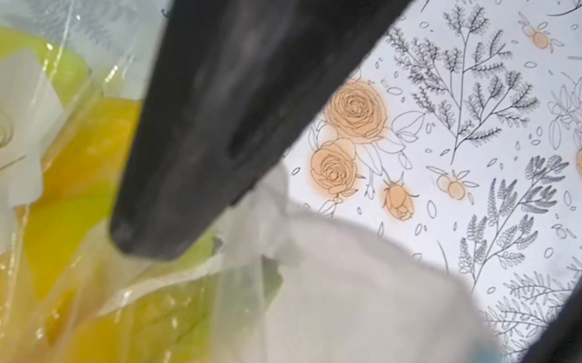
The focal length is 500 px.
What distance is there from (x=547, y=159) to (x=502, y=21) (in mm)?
96

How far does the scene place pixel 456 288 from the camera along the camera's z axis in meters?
0.273

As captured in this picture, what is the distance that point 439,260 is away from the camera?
27.9 centimetres

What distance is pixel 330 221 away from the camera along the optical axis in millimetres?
260

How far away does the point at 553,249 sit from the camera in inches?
12.17

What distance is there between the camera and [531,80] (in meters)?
0.358

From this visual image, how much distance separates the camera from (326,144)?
0.284 metres

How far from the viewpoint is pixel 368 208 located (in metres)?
0.277

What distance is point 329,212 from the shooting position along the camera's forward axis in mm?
267

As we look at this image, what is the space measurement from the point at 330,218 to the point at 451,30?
16.7 centimetres

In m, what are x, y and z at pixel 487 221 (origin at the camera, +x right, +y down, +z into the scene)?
(0.107, 0.023, 0.301)

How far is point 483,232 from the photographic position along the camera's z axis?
297mm

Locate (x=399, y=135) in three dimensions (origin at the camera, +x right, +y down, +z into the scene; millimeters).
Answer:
(59, -23, 304)

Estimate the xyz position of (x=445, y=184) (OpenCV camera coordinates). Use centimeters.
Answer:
(8.4, 0.3, 30.1)

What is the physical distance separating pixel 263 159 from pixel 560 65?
0.345m
